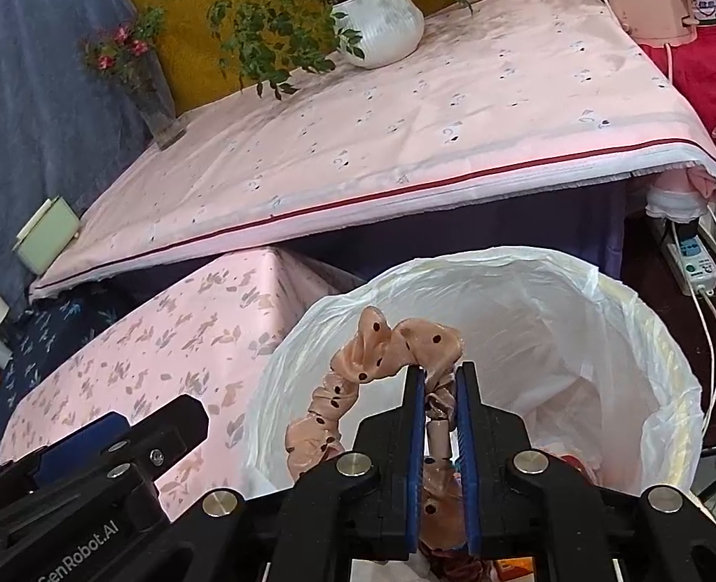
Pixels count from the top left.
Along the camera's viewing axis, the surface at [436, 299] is 30.9cm out.
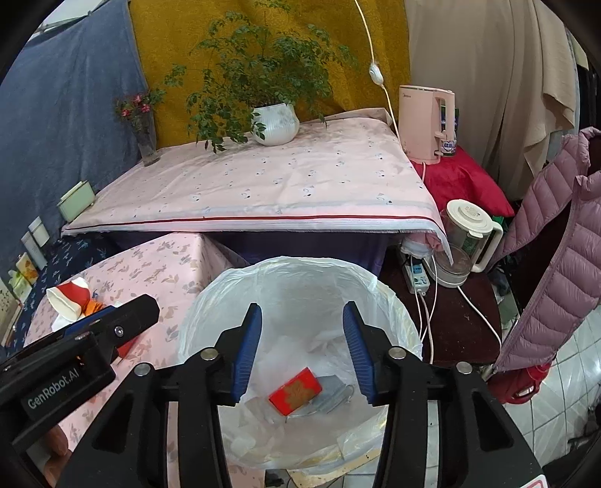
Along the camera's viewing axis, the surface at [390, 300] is 24.0cm out.
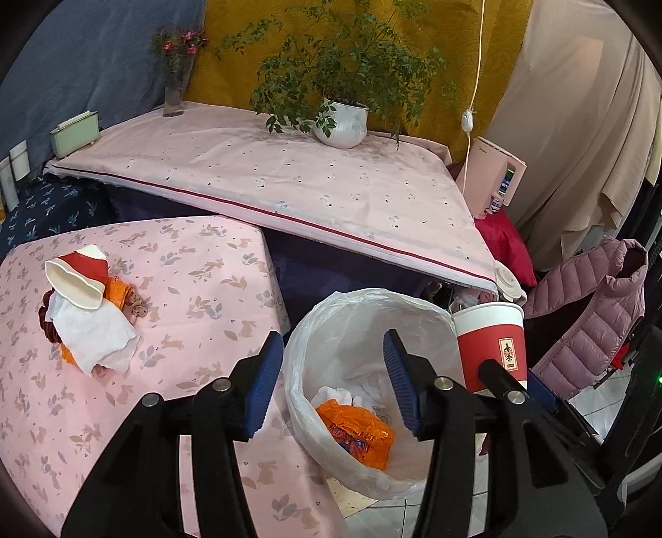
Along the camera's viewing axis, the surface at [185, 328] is 24.7cm out.
